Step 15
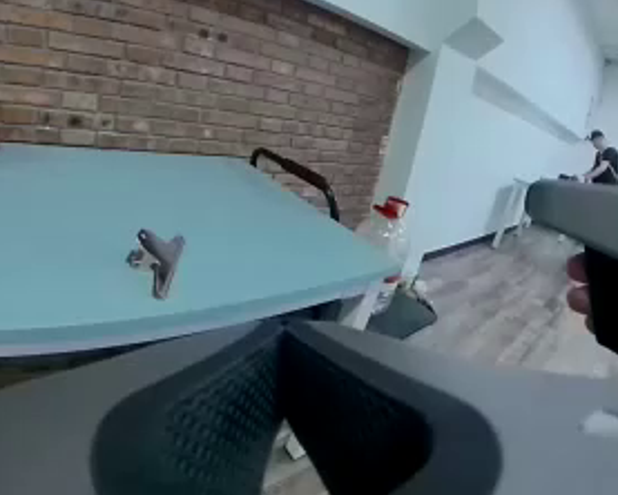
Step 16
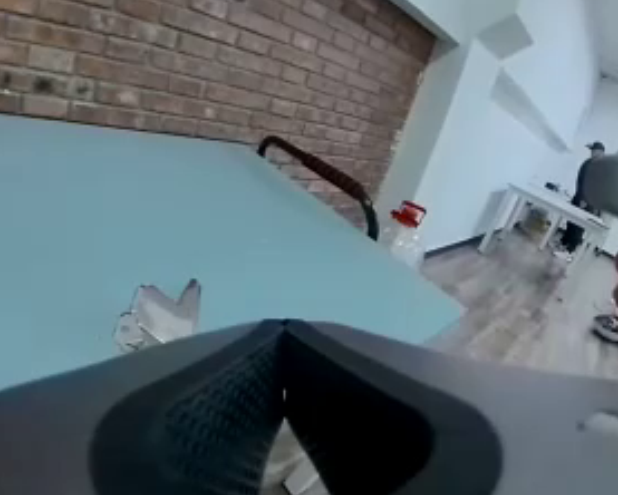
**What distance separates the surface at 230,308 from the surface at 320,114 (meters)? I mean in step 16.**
0.950 metres.

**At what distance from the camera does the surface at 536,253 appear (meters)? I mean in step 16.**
3.784 metres.

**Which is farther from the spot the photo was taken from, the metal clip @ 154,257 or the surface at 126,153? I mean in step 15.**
The surface at 126,153.

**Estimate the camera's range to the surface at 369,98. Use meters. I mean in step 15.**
1.503 metres.

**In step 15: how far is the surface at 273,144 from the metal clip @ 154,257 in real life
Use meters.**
0.925 metres.

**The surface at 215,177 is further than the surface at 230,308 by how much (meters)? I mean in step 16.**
0.317 metres.

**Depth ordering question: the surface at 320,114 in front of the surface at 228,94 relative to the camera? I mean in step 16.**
No.

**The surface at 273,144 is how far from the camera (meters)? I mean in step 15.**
1.306 metres.

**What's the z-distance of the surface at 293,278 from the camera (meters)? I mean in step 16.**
0.502 metres.

